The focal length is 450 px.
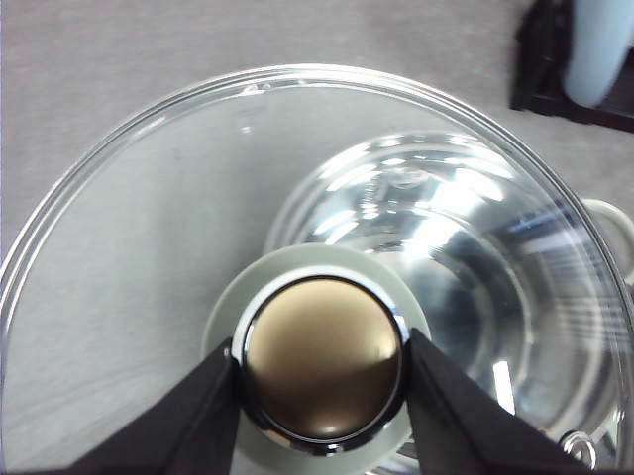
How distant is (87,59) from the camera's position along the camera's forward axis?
20.58 inches

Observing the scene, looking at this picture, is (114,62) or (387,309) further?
(114,62)

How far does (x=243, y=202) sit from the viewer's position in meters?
0.47

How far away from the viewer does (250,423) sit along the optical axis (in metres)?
0.11

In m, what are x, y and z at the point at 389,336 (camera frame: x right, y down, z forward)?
(0.015, 0.025, 0.111)

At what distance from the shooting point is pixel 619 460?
0.16 meters

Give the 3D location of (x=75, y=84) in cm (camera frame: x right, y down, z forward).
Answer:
(-28.6, -17.1, 50.9)

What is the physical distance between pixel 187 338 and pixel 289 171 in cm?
19.8

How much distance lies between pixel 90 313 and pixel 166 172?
15.6cm

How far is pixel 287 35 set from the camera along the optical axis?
0.55m

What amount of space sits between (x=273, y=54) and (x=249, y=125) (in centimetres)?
9.6

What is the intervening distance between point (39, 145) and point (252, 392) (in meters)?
0.49

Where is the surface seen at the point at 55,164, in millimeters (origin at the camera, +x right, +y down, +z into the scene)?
(-284, -75, 469)

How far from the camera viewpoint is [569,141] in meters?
0.51

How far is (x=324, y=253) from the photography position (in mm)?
126

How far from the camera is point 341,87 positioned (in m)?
0.19

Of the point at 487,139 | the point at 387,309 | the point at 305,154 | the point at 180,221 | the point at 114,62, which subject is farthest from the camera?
the point at 114,62

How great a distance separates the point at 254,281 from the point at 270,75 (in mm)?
95

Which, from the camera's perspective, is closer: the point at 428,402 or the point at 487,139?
the point at 428,402

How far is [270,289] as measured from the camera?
113mm

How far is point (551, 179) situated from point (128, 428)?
0.564 ft

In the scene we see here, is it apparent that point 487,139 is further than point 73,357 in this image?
No

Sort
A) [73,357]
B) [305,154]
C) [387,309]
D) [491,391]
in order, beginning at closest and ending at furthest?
[387,309] → [491,391] → [73,357] → [305,154]
